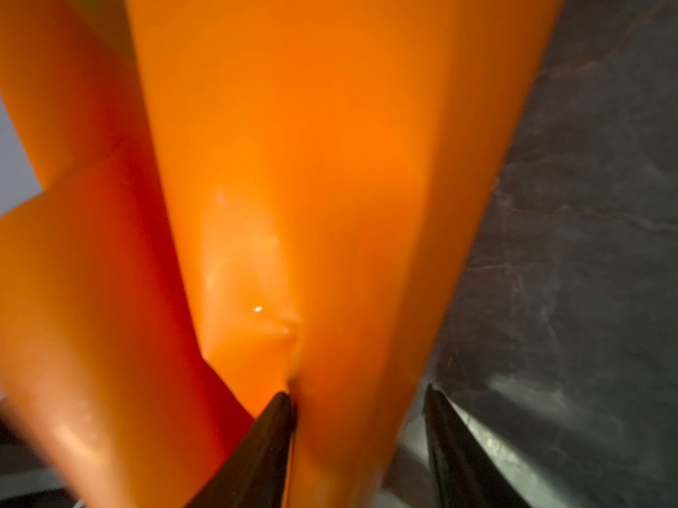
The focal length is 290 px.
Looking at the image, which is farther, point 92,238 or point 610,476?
point 92,238

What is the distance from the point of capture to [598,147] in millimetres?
65

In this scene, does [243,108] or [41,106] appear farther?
[41,106]

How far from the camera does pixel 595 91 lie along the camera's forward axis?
0.210 ft

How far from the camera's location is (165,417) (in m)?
0.10

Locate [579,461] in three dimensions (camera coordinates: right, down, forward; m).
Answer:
(0.067, 0.054, 0.076)

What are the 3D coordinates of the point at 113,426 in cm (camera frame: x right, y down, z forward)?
(-7.1, 5.1, 9.7)

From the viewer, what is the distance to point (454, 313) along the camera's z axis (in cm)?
9.5

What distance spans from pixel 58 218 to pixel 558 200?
0.463ft

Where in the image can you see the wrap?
(298, 176)

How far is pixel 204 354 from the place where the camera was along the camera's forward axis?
0.10 metres

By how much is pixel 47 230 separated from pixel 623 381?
0.525 feet

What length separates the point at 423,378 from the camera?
10.7 centimetres

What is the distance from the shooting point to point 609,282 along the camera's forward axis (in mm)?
67

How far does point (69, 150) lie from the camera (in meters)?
0.09

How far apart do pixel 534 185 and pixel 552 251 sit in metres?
0.02

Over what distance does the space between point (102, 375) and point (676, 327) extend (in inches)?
6.10
